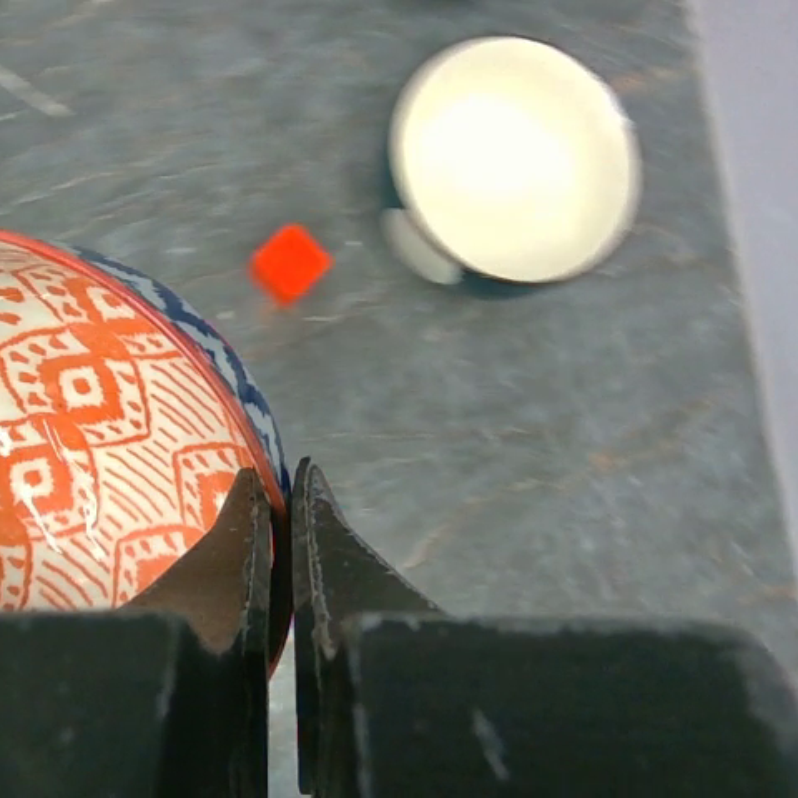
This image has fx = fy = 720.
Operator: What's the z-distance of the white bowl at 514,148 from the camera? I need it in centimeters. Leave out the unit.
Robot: 31.0
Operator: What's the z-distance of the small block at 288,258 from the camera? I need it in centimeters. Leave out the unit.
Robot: 32.1
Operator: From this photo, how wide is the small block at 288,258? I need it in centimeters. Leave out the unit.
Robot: 3.1
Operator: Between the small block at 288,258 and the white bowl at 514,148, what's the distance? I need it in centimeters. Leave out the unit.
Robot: 10.9
